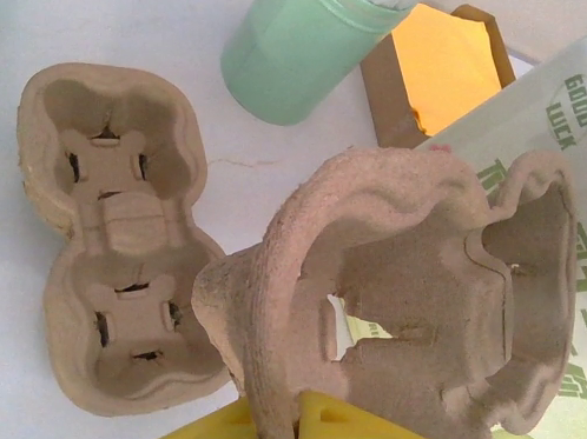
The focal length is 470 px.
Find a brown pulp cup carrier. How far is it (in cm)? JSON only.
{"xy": [113, 165], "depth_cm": 31.8}
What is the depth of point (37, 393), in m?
0.287
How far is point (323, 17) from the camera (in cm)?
33.2
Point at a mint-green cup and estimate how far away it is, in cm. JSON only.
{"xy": [308, 30], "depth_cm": 34.5}
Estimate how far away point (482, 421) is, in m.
0.141
